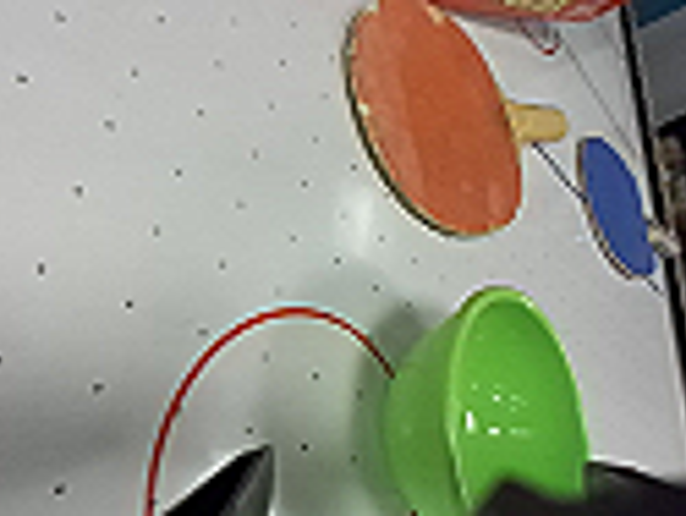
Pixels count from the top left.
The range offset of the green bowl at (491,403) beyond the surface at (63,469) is 111 mm.
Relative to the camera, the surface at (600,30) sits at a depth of 699 mm.
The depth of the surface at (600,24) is 708 mm.
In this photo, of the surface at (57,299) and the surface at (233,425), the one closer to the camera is the surface at (57,299).
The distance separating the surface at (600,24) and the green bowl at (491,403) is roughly 687 mm.
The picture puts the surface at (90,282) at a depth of 143 mm.
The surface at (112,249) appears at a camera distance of 149 mm.
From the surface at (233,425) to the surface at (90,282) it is 63 mm.
